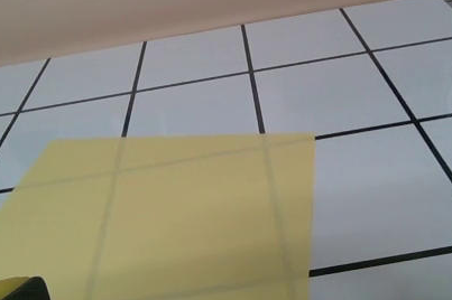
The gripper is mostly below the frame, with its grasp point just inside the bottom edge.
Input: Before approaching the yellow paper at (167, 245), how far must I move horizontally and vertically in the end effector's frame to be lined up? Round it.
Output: 5 centimetres to the left, 9 centimetres down
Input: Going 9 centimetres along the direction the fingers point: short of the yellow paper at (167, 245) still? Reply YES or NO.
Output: YES
